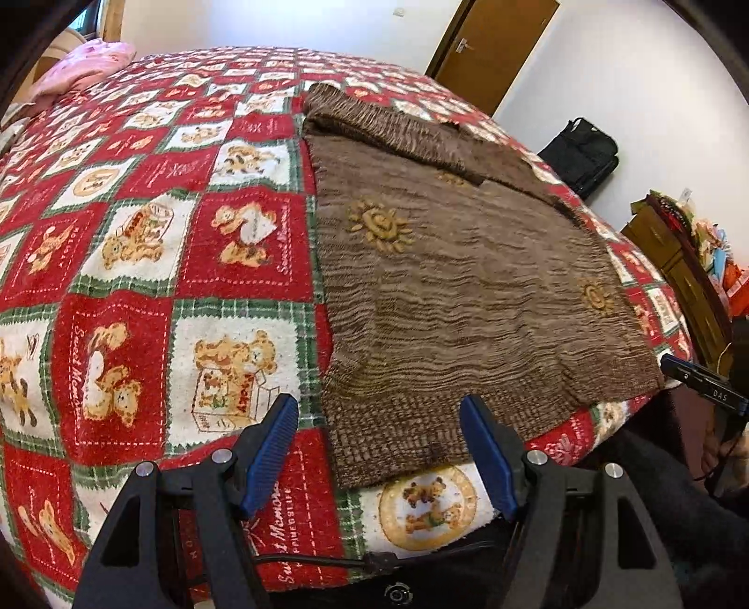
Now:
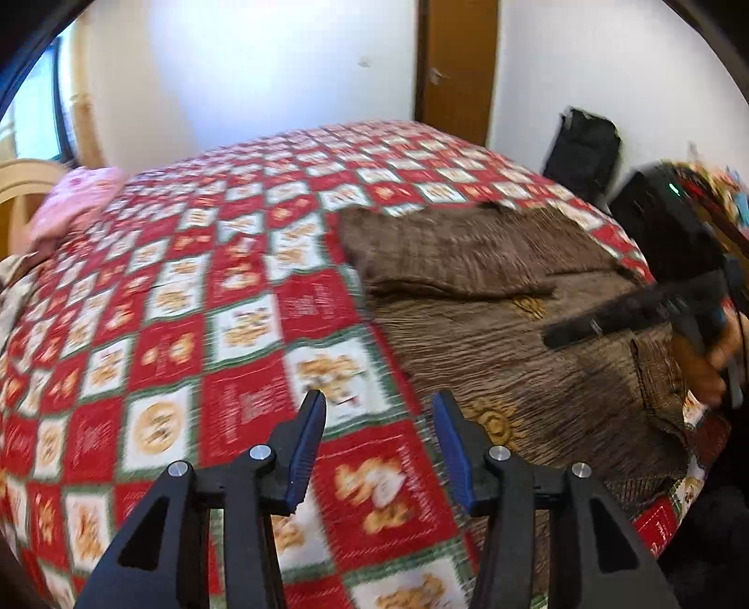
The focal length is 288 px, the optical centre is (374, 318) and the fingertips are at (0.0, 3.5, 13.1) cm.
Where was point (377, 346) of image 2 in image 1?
[299, 151]
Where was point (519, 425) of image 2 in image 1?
[407, 233]
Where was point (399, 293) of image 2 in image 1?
[337, 133]
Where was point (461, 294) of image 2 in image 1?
[390, 147]
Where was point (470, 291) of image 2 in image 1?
[398, 147]
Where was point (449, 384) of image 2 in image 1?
[348, 183]
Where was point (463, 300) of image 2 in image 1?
[391, 153]
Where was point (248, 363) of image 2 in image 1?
[189, 151]
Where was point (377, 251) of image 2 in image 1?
[330, 108]
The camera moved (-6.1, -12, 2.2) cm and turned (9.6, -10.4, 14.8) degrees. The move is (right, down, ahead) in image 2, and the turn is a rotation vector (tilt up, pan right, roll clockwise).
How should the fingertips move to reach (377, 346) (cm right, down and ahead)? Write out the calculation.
In image 1: (299, 151)
Lens distortion: too large to triangulate
Depth by eye ≈ 24.3 cm
Right of the camera = (x - centre x) · depth / focal length = (377 - 374) · 24.3 / 288 = 0.3 cm
Down from the camera = (y - centre y) · depth / focal length = (346 - 318) · 24.3 / 288 = 2.4 cm
Offset = (right, down, depth) - fingertips = (0.3, 2.4, 24.3) - (0.0, 3.5, 13.1) = (0.3, -1.1, 11.2) cm
Would closing now pinch that exact spot? no
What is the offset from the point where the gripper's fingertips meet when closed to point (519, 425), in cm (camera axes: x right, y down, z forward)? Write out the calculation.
In image 1: (407, 233)
Lens distortion: too large to triangulate
Depth by eye ≈ 18.8 cm
Right of the camera ≈ 11.0 cm
Down from the camera ≈ 8.2 cm
Offset = (right, down, depth) - fingertips = (11.0, 8.2, 18.8) - (0.0, 3.5, 13.1) = (11.0, 4.7, 5.7) cm
Would closing now pinch that exact spot? no
